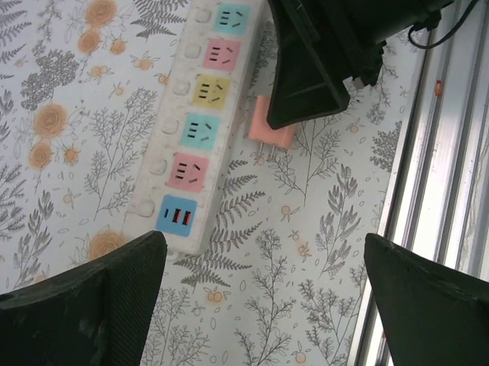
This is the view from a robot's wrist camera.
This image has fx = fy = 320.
<question>Is a leftward move in the image the correct choice for getting from the white power strip to the pink plug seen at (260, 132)? Format: JSON</question>
<answer>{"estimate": "no"}</answer>
<question>The pink plug is not as close as the white power strip to which side edge of the photo, left or right? Format: JSON</question>
<answer>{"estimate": "left"}</answer>
